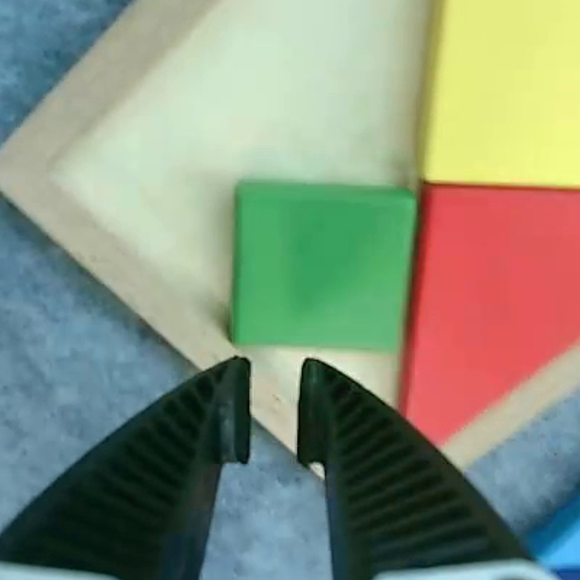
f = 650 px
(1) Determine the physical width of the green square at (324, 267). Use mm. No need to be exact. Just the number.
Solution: 37
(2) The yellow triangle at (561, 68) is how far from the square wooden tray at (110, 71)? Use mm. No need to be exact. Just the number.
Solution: 86
